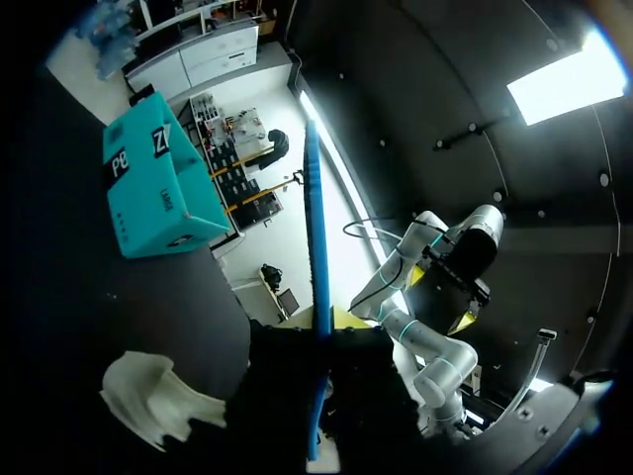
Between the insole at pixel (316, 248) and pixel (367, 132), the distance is 382 centimeters.
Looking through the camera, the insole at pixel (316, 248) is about 8 centimeters away.
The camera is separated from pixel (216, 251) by 286 centimeters.
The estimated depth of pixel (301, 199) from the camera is 326 centimeters.
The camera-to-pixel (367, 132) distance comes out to 335 centimeters.
